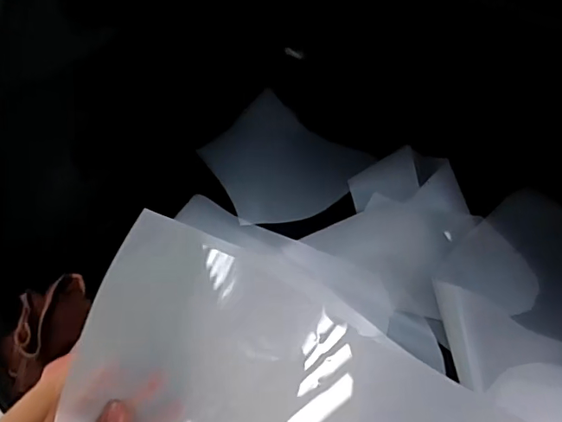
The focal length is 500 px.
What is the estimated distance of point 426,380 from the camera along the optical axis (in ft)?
1.612

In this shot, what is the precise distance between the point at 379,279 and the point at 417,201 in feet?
0.585

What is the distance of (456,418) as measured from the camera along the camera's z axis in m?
0.474

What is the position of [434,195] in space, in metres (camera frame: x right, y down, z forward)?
(0.279, -0.028, 0.905)

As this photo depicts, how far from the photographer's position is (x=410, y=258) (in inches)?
32.70

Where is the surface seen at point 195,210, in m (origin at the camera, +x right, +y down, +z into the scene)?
(-0.145, -0.001, 0.847)

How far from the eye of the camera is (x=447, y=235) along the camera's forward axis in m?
0.870

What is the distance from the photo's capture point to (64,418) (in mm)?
348

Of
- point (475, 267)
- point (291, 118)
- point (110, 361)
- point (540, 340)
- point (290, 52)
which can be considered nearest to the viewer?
point (110, 361)

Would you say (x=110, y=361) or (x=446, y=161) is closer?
(x=110, y=361)

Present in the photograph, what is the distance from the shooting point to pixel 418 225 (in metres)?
0.873

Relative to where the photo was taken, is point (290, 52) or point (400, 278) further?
point (290, 52)

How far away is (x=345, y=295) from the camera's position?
0.809m

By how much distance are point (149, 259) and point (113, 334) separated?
0.197 ft

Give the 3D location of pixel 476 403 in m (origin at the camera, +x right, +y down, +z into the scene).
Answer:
(0.185, 0.182, 0.470)

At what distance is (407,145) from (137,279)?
740 mm

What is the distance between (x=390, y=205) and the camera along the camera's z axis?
89.8cm

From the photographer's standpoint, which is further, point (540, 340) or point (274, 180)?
point (274, 180)

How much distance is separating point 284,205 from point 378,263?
0.648 ft

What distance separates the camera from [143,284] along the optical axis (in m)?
0.368

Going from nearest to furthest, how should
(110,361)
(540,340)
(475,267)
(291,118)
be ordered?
(110,361) → (540,340) → (475,267) → (291,118)

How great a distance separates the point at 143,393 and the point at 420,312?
51.6 cm

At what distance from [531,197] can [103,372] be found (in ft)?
2.695
